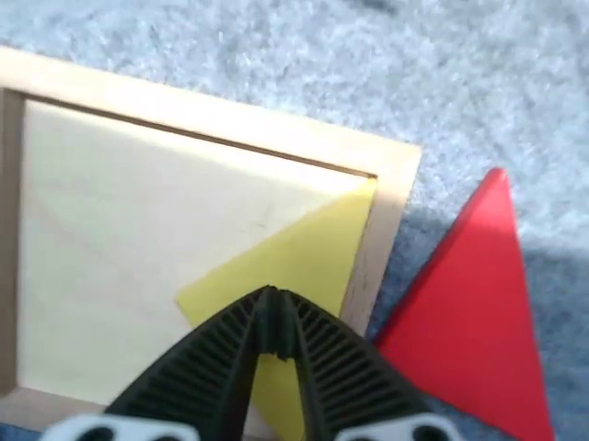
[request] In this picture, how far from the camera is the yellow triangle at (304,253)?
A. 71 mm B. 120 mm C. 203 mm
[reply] B
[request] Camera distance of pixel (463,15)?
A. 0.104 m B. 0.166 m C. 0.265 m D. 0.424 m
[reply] A
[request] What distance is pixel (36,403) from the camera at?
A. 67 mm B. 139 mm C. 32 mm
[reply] B
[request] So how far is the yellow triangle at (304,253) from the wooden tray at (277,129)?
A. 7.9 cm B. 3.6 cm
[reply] B
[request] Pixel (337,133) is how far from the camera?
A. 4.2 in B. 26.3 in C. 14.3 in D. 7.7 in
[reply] A
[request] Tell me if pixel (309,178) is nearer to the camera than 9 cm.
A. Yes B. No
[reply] B
